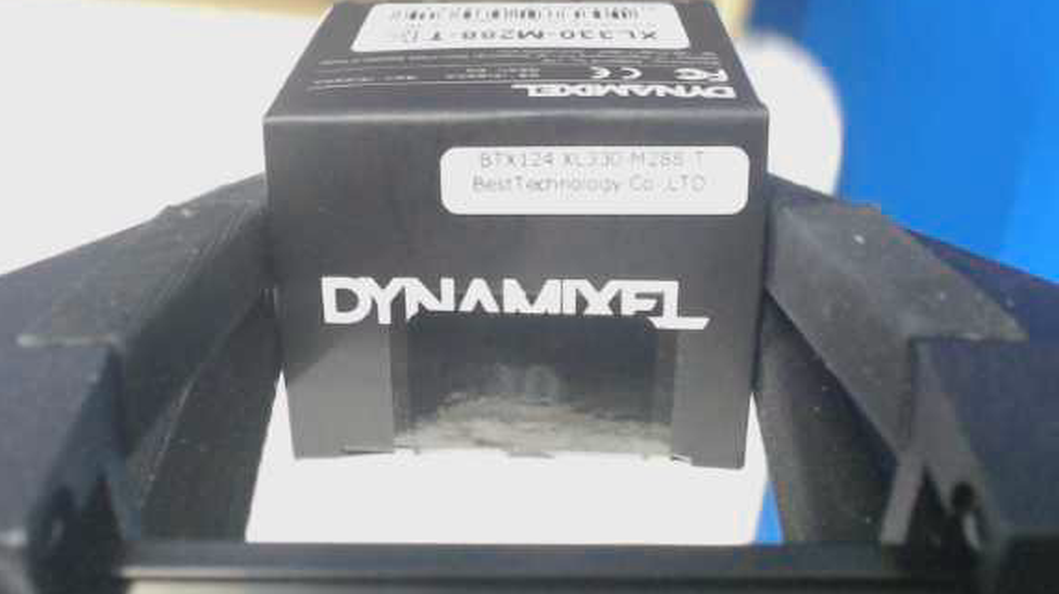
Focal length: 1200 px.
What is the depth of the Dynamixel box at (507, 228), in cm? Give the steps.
True size ≈ 5.4 cm
Edges: (273, 222), (762, 235)
Apparent size = √((762 − 273)² + (235 − 222)²) = 489 px
Distance from the camera = focal length × true size ÷ apparent size = 1200 × 5.4 ÷ 489 = 13.3 cm
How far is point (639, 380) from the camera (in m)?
0.138
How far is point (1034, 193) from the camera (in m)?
0.375
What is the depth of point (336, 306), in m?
0.137
